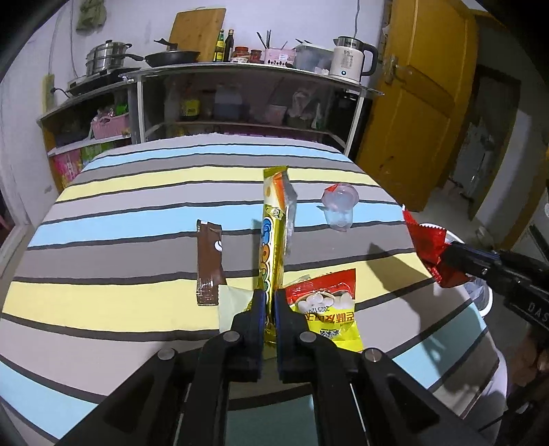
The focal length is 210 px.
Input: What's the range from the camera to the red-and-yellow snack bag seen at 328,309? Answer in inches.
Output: I'd estimate 5.1 in.
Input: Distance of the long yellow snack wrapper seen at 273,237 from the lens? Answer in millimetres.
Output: 130 mm.
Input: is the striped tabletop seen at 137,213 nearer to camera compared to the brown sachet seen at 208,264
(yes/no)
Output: no
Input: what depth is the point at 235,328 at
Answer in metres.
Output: It's roughly 0.088 m from the lens.
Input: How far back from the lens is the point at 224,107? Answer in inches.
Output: 38.4 in or so.
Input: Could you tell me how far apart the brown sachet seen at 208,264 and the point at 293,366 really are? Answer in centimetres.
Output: I'd say 12.0 cm.
